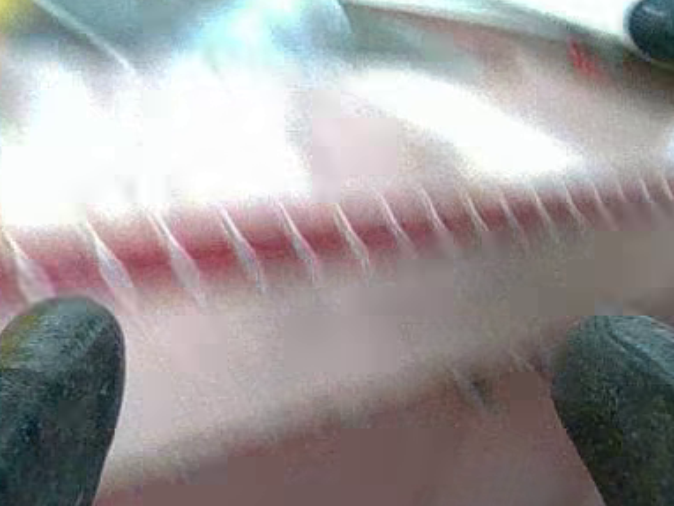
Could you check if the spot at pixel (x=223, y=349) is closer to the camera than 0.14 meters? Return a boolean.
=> false
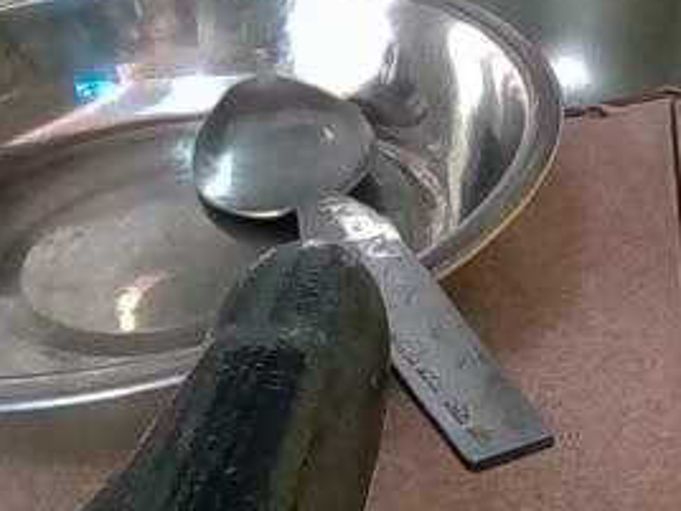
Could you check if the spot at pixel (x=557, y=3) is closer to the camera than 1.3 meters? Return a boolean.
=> true
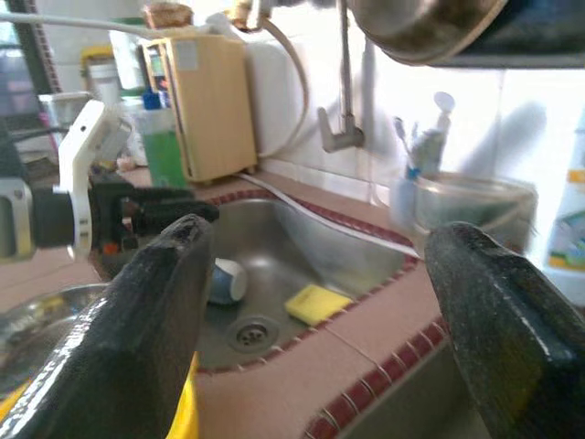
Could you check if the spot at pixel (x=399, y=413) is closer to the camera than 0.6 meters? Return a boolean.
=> true
